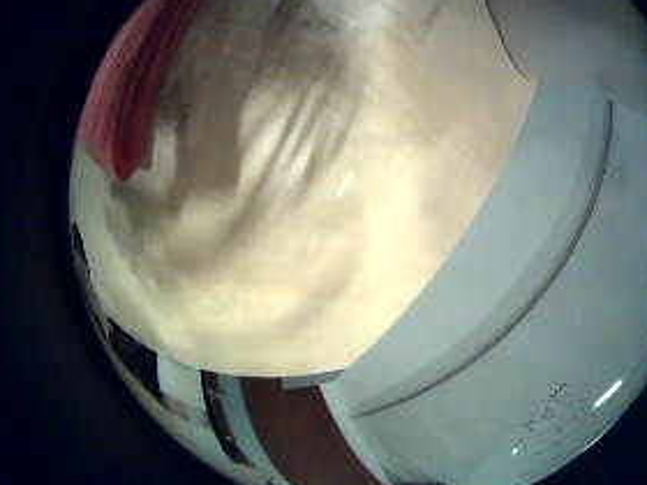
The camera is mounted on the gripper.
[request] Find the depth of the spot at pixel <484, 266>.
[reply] 0.426 m
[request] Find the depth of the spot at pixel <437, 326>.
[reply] 0.577 m
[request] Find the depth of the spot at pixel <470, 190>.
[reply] 0.119 m
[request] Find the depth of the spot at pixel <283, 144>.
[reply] 0.076 m
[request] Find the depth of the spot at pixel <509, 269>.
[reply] 0.345 m
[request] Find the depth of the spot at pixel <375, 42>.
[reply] 0.046 m
